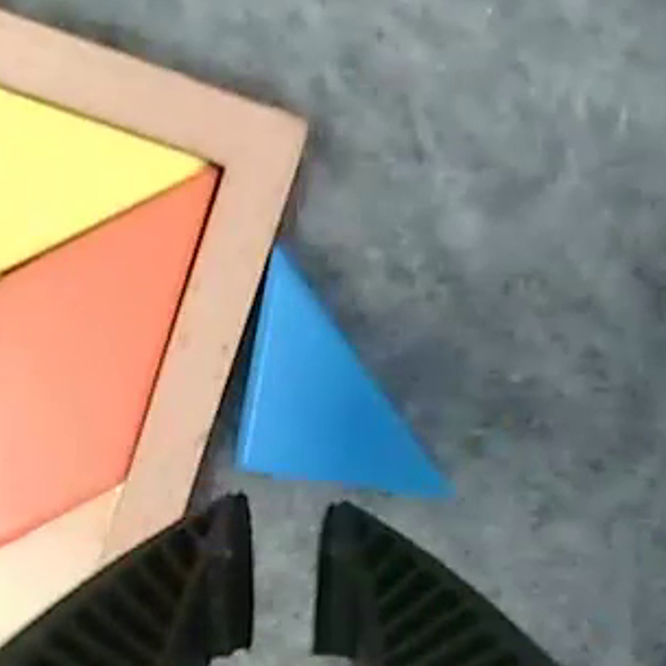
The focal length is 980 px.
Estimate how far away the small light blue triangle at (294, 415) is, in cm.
15.0
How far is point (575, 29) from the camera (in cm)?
15.1
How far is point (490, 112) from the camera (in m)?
0.152
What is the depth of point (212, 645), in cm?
11.6
